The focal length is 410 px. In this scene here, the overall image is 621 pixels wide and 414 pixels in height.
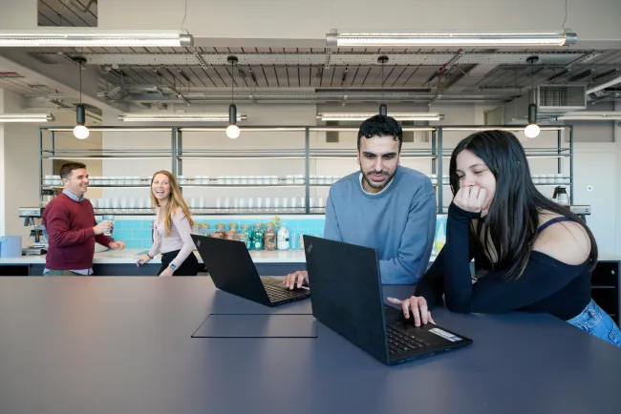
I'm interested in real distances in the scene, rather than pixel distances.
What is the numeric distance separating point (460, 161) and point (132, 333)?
1.11 m

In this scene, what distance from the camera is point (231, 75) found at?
6.38 m

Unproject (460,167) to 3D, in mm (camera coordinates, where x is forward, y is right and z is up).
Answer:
(1363, 506, 133)

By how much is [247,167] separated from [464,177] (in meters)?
6.32

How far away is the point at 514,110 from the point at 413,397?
7348mm

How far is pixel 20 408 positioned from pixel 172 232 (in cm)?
264

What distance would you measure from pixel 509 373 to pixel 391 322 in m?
0.33

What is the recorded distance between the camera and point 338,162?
745 cm

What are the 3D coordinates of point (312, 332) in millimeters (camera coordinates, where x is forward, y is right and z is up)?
(1014, 6, -314)

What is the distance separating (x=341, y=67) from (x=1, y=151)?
5987 mm

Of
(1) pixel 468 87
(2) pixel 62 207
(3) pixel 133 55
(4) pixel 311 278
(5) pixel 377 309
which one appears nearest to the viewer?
(5) pixel 377 309

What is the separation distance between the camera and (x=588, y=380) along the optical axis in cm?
73

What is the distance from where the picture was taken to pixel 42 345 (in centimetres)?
93

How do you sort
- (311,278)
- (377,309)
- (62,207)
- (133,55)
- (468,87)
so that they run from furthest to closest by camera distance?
(468,87)
(133,55)
(62,207)
(311,278)
(377,309)

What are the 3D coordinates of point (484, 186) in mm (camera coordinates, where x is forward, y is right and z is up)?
(1296, 557, 66)

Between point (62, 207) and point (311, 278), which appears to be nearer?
point (311, 278)

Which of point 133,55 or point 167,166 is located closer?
point 133,55

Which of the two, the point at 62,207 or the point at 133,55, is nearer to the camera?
the point at 62,207

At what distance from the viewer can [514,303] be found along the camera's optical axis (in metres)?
1.13

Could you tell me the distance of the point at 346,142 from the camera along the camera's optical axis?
24.8 ft

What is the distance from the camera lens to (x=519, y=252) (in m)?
1.21

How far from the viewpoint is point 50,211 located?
3.38 meters

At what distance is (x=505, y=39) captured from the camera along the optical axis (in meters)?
2.92
